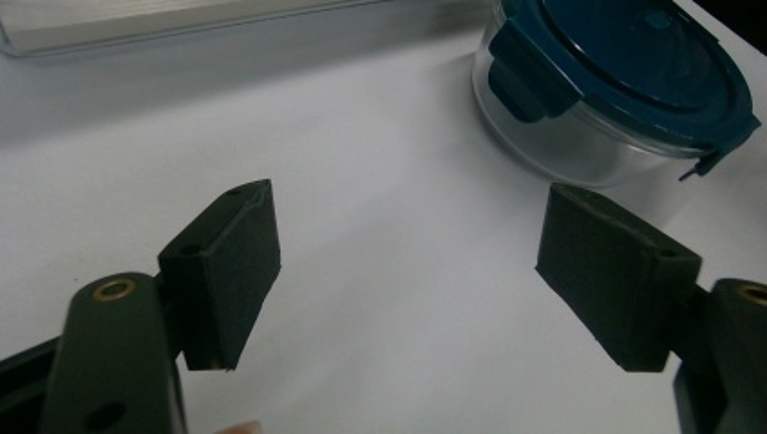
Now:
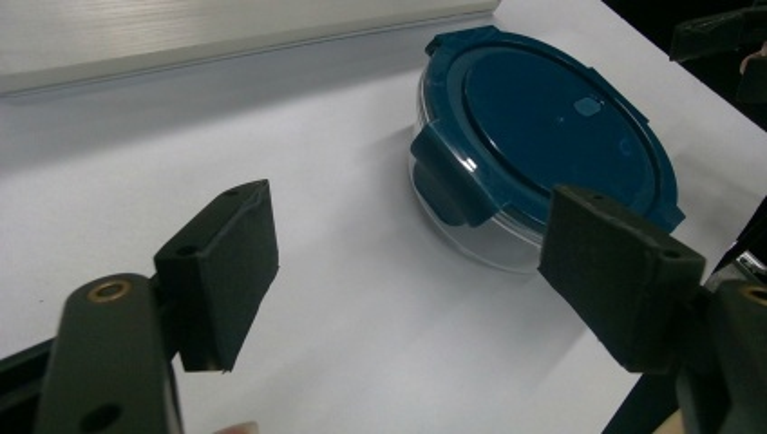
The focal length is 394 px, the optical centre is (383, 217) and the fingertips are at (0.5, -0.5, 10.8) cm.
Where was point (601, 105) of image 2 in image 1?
[670, 21]
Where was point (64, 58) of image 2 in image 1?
[90, 13]
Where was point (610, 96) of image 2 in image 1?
[676, 12]
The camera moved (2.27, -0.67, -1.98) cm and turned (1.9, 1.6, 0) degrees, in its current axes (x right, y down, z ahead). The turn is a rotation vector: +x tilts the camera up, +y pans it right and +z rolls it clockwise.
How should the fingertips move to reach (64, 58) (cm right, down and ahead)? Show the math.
Same point in image 1: (90, 13)
Lens distortion: small
Without the rotation = (90, 13) rotated by (-1.9, -1.6, 0) degrees = (78, 25)
Shift in y = 25 - 58 = -33 px
Pixels from centre = 25 - 217 = -192 px
Depth = (focal length · move down - pixels from centre · move ahead) / shift = (394 · (-0.67) - (-192) · (-1.98)) / (-33) = (-263.98 - 380.16) / (-33) = -644.14 / (-33) = 19.5 cm
Right of the camera ≈ -16.0 cm
Down from the camera ≈ -7.9 cm
Offset = (right, down, depth) - fingertips = (-16.0, -7.9, 19.5) - (0.5, -0.5, 10.8) = (-16.5, -7.4, 8.7) cm
If I closed now, would that point be between the fingertips? no
